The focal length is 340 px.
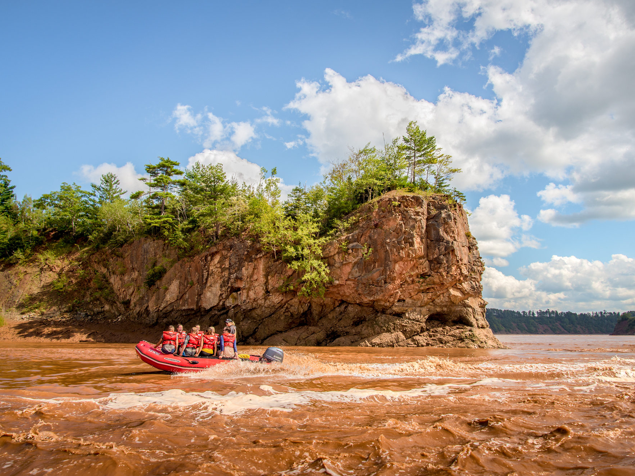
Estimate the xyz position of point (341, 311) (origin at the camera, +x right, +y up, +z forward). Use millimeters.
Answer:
(1793, -5428, 25029)

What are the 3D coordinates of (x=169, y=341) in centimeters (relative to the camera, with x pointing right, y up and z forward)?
(-538, -376, 1245)

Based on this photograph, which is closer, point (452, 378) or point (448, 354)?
point (452, 378)

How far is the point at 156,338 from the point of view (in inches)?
1078

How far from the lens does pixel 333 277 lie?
80.0 feet

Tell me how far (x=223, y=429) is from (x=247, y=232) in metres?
23.0

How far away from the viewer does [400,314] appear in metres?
23.9

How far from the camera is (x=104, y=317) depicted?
31016 millimetres

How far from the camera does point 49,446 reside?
14.7 ft

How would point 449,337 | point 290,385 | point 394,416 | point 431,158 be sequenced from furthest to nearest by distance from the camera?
point 431,158 > point 449,337 > point 290,385 > point 394,416

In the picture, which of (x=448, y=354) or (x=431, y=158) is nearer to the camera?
(x=448, y=354)

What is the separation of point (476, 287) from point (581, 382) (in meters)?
16.4

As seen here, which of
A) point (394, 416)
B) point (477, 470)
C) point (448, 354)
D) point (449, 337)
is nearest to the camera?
point (477, 470)

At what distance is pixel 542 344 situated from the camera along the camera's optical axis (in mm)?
31005

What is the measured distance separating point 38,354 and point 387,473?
19998mm

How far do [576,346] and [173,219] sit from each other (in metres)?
34.4

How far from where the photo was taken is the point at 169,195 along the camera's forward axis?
110 feet

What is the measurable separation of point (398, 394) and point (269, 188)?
23.9 m

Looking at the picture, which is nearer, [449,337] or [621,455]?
[621,455]

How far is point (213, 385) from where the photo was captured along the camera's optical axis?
29.9ft

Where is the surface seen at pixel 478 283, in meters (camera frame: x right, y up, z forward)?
(12.07, -3.38, 25.08)

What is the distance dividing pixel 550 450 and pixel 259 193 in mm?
27394

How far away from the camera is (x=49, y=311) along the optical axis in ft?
102
